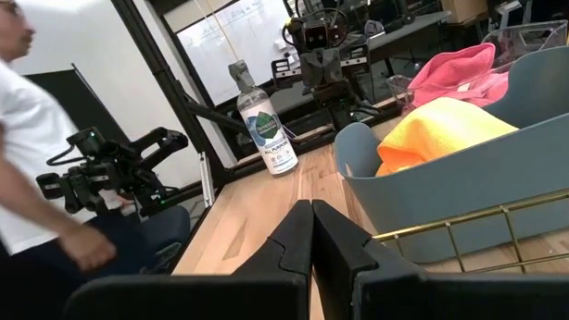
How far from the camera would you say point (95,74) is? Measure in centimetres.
Around 290.7cm.

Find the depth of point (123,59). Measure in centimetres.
It's roughly 298.1cm from the lens.

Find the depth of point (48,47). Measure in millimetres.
I'd estimate 2641mm.

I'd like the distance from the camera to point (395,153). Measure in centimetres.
Roughly 36.3cm from the viewpoint.

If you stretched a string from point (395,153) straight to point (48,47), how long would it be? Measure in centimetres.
My estimate is 332.4cm.

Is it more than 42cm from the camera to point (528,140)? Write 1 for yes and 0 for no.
0

